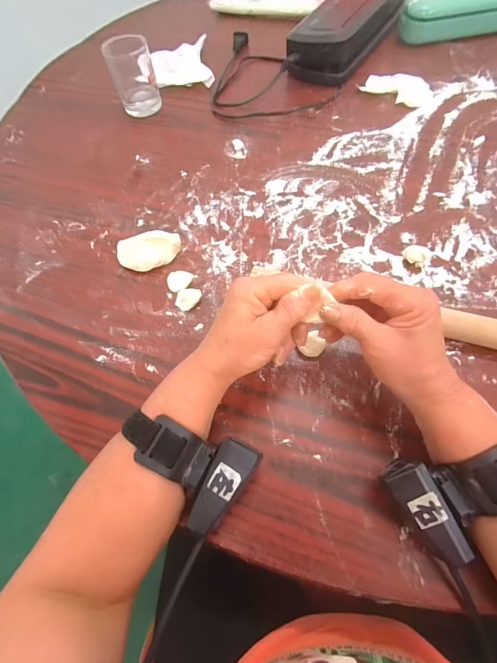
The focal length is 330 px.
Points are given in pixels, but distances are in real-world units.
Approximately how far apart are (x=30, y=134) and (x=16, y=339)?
1.269 feet

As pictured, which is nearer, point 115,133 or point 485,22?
point 115,133

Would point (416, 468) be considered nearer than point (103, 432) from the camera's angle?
Yes

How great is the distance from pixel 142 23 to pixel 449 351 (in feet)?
2.716

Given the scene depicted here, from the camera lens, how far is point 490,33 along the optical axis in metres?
0.602

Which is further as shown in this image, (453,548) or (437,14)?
(437,14)

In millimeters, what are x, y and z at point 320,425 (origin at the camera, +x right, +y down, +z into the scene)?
(65, 85, 298)

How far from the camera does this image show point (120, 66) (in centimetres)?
49.4

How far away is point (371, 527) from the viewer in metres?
0.261

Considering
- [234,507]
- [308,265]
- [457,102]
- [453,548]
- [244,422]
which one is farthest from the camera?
[457,102]

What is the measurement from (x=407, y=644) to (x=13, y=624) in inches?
13.27

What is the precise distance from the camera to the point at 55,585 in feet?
0.668

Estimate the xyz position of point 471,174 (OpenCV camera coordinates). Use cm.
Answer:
(28.9, -20.4, 43.1)

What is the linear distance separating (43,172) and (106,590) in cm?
53.3

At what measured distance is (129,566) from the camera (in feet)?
0.731

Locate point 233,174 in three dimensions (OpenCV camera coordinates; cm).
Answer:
(-2.0, -21.6, 45.5)

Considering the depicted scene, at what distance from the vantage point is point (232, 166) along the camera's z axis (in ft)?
1.518

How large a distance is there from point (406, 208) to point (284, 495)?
35.7cm

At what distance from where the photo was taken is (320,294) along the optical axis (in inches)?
9.57

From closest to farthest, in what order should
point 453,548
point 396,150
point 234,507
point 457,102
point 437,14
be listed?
point 453,548, point 234,507, point 396,150, point 457,102, point 437,14

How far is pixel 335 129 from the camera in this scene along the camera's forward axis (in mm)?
486

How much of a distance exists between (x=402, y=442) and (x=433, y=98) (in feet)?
1.723

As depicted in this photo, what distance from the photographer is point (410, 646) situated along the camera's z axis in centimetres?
31.3
